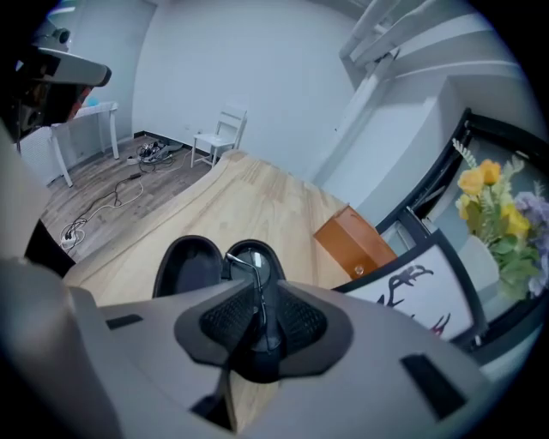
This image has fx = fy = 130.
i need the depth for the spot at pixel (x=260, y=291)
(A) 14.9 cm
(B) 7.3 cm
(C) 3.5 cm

A

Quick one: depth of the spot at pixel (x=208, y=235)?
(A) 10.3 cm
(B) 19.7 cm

B

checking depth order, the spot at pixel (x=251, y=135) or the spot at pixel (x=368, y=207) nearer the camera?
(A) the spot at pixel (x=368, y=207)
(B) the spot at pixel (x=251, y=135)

A

